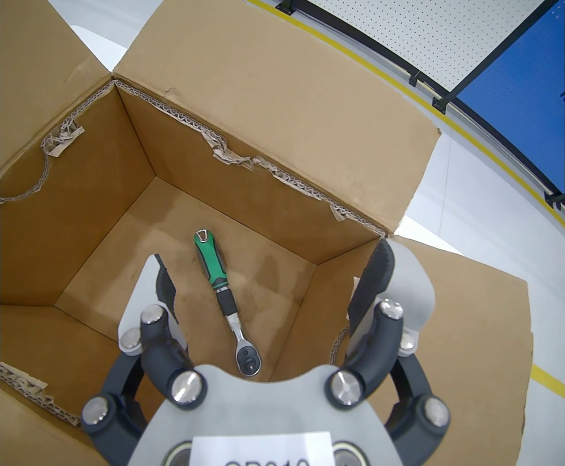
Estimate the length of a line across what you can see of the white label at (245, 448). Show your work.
True size ≈ 3.2 cm
Edges: (191, 448), (332, 448)
Size in the image = 332 − 191 = 141 px
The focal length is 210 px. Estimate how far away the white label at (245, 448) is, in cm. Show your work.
Distance from the camera = focal length × true size ÷ size in the image = 210 × 3.2 ÷ 141 = 4.8 cm
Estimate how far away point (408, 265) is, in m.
0.081
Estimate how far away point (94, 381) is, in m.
0.170
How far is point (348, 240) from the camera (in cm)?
23.9
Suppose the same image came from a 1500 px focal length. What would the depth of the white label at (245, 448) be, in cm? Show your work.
Distance from the camera = focal length × true size ÷ size in the image = 1500 × 3.2 ÷ 141 = 34.0 cm
